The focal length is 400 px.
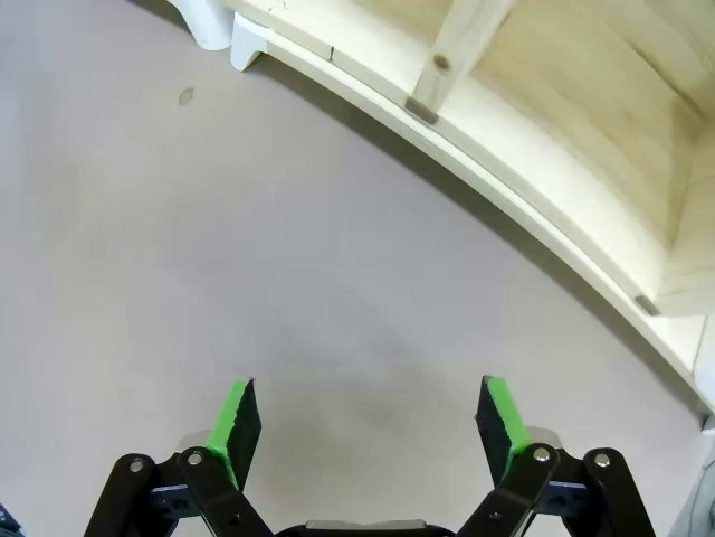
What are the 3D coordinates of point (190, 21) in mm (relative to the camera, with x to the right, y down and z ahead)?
(-127, -193, 245)

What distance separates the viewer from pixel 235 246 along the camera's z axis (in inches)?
9.88

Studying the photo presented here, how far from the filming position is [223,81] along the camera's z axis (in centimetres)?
26.7

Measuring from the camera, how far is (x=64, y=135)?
245mm

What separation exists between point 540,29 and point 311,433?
32.0cm

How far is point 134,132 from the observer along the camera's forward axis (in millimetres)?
253

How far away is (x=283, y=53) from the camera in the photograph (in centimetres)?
22.7

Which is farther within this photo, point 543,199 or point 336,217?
point 336,217

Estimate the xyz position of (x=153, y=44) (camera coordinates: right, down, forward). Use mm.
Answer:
(-169, -192, 265)

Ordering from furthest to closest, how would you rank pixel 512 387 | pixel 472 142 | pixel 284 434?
1. pixel 512 387
2. pixel 284 434
3. pixel 472 142

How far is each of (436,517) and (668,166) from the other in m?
0.31

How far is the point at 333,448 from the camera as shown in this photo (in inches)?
9.43

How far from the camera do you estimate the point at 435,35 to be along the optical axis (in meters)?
0.22

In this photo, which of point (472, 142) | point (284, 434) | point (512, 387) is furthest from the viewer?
point (512, 387)

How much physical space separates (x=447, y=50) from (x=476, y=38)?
0.02 metres

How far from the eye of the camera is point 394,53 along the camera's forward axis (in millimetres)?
210

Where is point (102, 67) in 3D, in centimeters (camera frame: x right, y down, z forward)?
(-21.4, -17.5, 25.7)

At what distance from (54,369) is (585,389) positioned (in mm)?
388

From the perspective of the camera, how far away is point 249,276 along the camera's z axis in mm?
249

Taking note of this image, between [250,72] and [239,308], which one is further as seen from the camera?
[250,72]

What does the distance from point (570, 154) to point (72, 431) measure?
0.38 meters

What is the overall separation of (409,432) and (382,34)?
24.8cm
